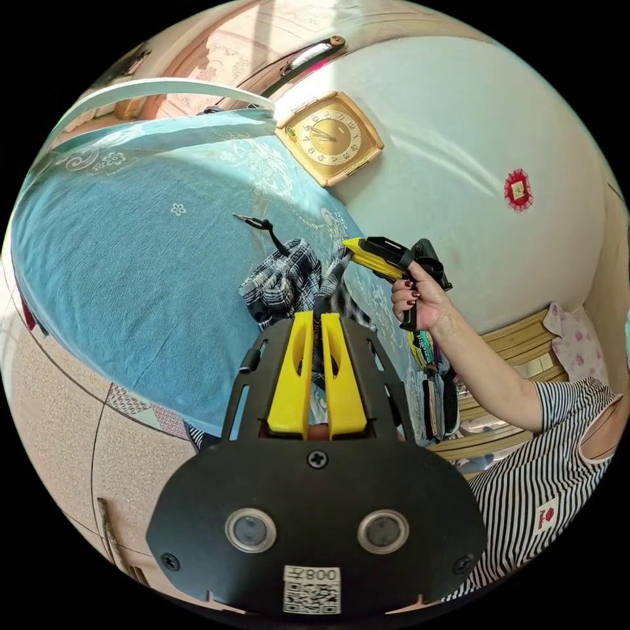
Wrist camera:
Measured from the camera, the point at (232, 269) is 31.3 centimeters away.
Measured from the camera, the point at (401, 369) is 97.6 centimeters away.
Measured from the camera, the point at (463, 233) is 106.0 centimeters away.
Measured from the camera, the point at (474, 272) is 127.9 centimeters away.
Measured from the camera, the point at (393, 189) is 96.2 centimeters away.
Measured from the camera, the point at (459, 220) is 100.2 centimeters away.
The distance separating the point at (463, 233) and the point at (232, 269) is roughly 157.7 centimeters.
